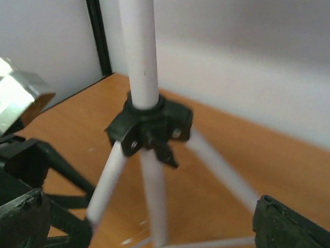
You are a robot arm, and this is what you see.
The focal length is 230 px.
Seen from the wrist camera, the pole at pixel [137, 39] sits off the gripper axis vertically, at five centimetres up.
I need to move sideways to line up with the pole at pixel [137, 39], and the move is one centimetre to the left.
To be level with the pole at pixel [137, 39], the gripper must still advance seven centimetres.
